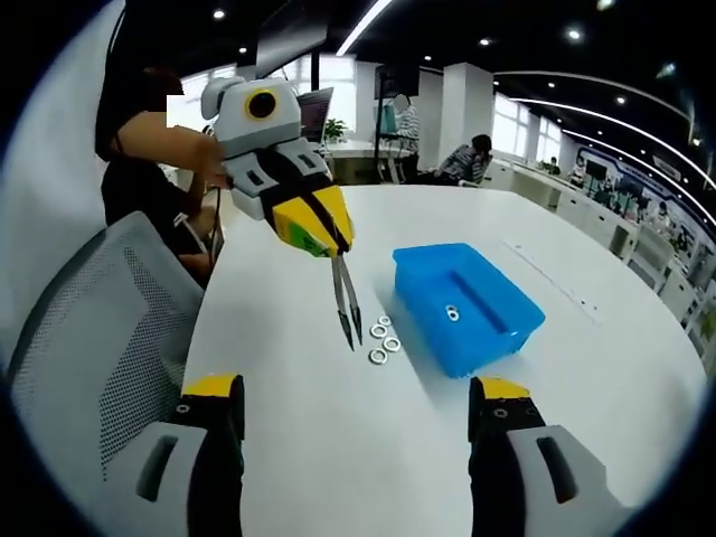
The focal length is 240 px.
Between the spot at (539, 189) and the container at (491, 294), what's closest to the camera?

The container at (491, 294).

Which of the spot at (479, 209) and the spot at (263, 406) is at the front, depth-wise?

The spot at (263, 406).

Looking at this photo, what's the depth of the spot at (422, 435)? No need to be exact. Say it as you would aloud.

One hundred fifty-five millimetres.

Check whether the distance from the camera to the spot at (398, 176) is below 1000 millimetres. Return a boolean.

False

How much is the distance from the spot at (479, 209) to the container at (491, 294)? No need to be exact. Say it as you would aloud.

Four hundred seventy-three millimetres.

